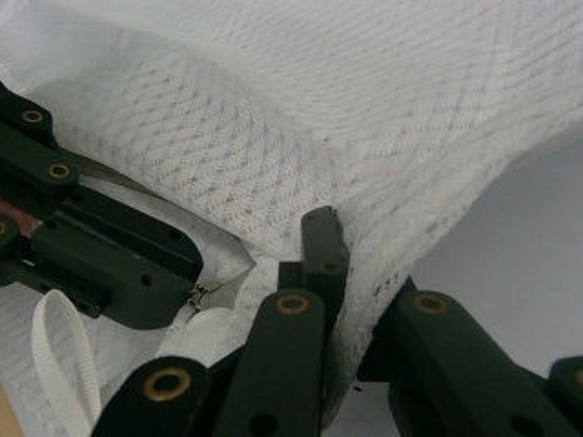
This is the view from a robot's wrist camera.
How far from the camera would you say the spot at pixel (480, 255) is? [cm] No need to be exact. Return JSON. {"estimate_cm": 12}
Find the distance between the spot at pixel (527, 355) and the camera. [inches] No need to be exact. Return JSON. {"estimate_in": 4}
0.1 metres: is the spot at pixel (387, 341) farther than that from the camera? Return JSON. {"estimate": false}
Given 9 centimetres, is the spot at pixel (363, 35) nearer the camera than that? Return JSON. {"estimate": false}
